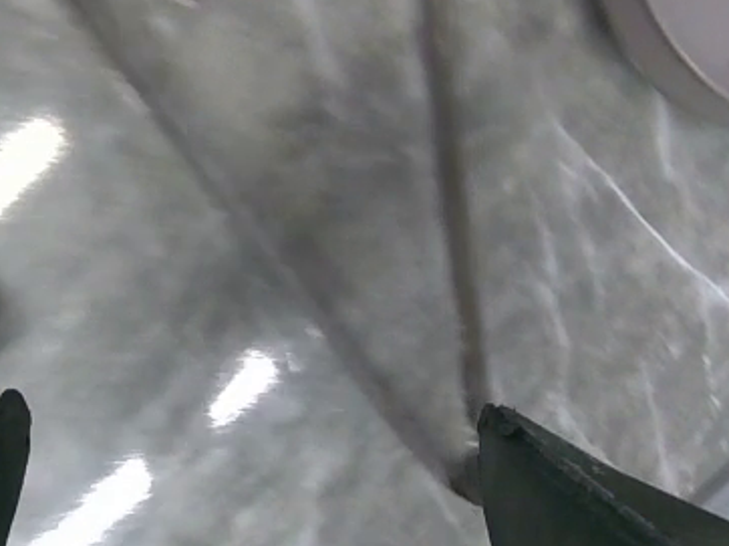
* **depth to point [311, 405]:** 10.5 inches
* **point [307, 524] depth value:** 10.8 inches
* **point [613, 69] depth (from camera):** 10.9 inches
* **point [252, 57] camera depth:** 9.8 inches
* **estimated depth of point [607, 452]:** 11.7 inches
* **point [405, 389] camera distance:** 10.8 inches
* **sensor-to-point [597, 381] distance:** 11.5 inches
